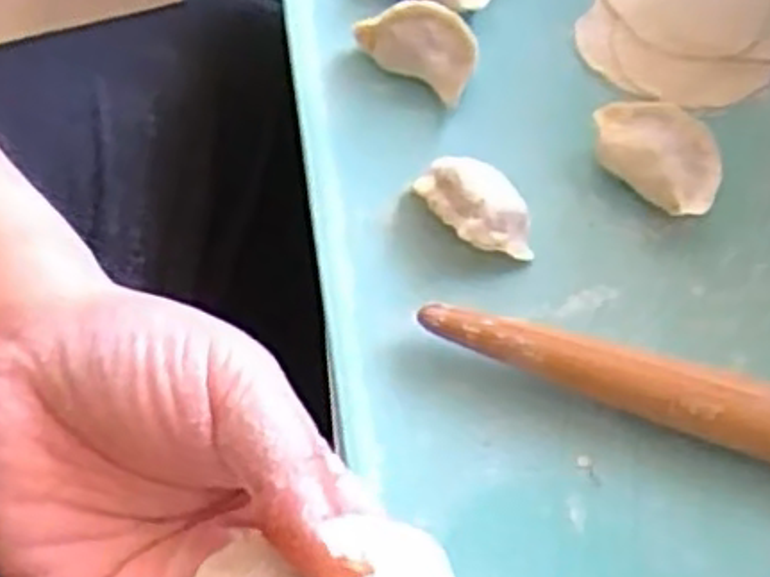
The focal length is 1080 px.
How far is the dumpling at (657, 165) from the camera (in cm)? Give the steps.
Edge pixels: (595, 113), (719, 189)
Actual size: about 5.5 cm
Size in pixels = sqrt((719 - 595)^2 + (189 - 113)^2) = 145 px
Distance from the camera = focal length * actual size / size in pixels = 1080 * 5.5 / 145 = 41.0 cm
